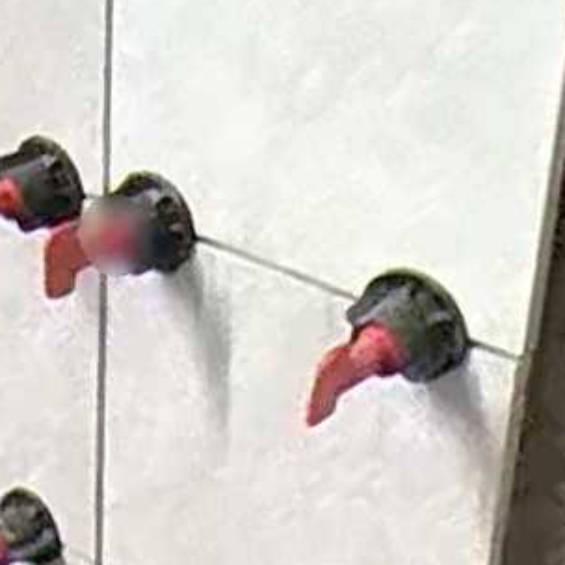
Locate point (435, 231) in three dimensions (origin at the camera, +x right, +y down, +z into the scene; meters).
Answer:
(0.041, -0.014, 0.357)

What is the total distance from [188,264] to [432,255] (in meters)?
0.094

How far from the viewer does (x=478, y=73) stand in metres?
0.335

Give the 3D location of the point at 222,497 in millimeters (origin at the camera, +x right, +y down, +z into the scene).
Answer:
(-21, 73, 452)

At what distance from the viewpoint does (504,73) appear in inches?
13.01

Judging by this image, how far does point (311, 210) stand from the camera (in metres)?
0.378

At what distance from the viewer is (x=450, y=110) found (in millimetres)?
344

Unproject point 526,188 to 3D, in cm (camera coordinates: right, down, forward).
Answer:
(6.1, -2.4, 33.6)

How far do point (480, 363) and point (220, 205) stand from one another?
92mm

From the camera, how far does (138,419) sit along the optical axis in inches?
18.18

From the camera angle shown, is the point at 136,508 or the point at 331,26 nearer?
the point at 331,26

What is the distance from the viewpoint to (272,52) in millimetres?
369

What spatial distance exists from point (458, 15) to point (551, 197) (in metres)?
0.052

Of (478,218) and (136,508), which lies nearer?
(478,218)

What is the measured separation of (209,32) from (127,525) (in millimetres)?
196

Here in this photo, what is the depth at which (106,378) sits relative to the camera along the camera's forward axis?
459mm

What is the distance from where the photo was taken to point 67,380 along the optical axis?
0.477m

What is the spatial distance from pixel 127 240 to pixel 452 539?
13.1cm

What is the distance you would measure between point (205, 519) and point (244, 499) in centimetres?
2.4

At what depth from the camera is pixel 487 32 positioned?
0.330 metres
